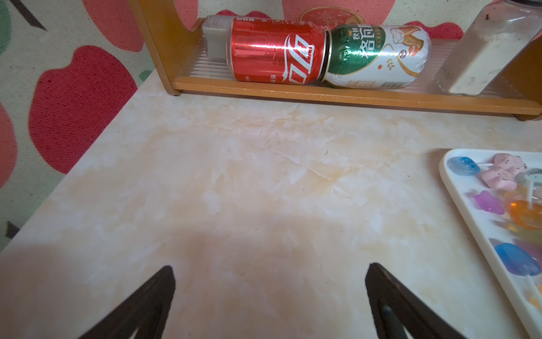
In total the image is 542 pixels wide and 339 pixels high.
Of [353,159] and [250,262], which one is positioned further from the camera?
[353,159]

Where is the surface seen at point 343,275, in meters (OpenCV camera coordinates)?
(0.058, 0.078, 0.145)

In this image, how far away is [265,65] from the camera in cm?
22.5

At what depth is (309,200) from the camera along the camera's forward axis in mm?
181

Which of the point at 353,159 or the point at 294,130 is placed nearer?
the point at 353,159

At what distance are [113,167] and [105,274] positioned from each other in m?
0.103

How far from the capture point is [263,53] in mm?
216

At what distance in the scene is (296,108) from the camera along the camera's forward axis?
261 mm

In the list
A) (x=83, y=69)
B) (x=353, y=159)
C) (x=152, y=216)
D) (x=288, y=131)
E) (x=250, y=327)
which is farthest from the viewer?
(x=83, y=69)

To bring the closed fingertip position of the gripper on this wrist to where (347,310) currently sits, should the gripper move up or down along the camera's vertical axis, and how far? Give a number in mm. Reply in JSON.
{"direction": "down", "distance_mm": 44}

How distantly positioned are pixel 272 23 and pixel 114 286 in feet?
0.891

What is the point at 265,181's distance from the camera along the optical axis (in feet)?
0.630

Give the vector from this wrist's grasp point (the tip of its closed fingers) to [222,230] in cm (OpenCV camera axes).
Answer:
(-3.9, 0.1, 6.8)

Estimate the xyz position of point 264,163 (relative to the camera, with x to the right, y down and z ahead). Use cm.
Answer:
(-0.3, -0.2, 20.5)

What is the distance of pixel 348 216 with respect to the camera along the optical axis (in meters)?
0.172

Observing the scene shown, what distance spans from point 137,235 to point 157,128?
0.126m

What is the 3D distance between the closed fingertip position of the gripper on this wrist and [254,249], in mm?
61

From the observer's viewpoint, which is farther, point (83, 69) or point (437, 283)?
point (83, 69)

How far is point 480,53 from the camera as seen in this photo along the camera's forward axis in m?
0.210

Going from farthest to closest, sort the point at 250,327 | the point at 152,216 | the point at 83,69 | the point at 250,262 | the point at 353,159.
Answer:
1. the point at 83,69
2. the point at 353,159
3. the point at 152,216
4. the point at 250,262
5. the point at 250,327

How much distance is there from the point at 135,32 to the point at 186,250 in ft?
1.274

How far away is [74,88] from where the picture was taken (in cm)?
24.5

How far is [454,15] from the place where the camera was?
0.320m

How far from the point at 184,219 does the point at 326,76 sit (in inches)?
8.52

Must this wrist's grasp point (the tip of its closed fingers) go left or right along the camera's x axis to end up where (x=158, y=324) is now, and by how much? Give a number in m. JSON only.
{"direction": "left", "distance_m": 0.047}

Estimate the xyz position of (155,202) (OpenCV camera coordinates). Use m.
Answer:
(-0.105, 0.032, 0.177)

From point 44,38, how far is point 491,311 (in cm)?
47.4
